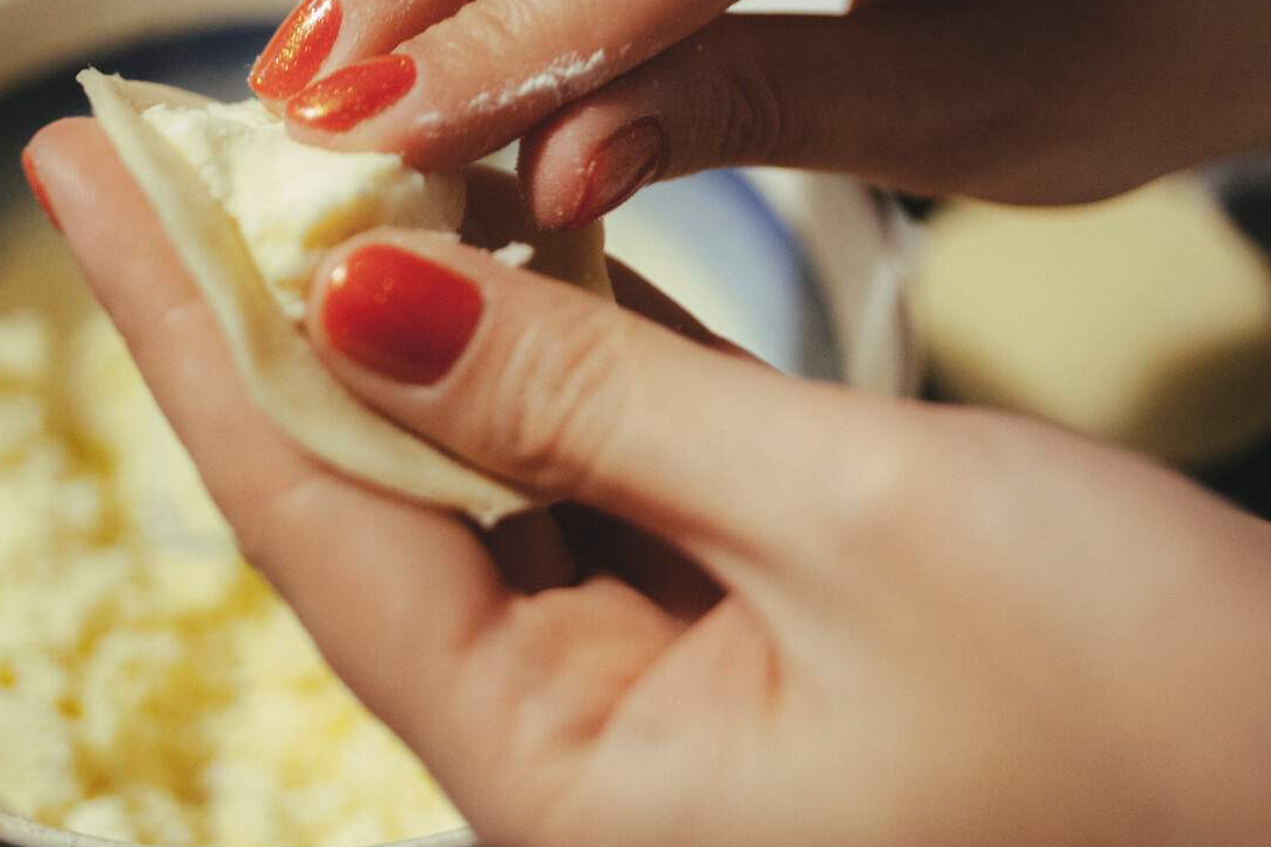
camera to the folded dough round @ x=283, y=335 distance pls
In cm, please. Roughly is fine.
18 centimeters

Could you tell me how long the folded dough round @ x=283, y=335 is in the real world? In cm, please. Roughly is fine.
7 centimeters

